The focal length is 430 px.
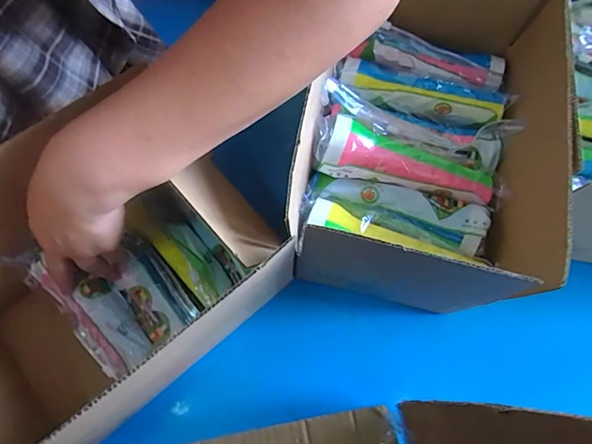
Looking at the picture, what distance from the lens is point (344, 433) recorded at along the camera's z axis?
0.406 m

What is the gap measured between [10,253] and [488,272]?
38.7 centimetres

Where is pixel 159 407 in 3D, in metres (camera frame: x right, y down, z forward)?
(-0.132, 0.179, 0.425)

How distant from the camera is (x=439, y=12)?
18.42 inches

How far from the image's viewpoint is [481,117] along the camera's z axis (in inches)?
16.11

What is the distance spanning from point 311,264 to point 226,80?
7.51 inches

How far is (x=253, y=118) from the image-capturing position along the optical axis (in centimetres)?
28.3

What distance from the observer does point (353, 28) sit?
24.7 centimetres

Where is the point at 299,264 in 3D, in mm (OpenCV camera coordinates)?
(4, 38, 386)

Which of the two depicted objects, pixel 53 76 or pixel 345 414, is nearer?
pixel 53 76

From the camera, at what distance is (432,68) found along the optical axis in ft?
1.412

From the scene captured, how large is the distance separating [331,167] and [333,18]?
0.524ft

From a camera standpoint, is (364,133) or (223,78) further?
(364,133)

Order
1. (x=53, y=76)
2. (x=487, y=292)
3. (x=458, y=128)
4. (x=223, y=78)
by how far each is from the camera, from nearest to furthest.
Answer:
(x=223, y=78) → (x=487, y=292) → (x=53, y=76) → (x=458, y=128)

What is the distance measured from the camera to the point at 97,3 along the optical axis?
33.5 centimetres

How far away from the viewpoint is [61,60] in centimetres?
38.3

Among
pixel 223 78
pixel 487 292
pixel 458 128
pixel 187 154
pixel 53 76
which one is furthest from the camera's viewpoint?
pixel 458 128

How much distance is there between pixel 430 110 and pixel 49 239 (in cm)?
34.9

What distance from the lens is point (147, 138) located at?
263 mm

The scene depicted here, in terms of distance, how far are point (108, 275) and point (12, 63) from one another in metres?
0.192

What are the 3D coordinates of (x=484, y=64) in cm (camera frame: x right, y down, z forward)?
(19.3, -16.2, 42.7)

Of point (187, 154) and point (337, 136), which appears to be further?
point (337, 136)
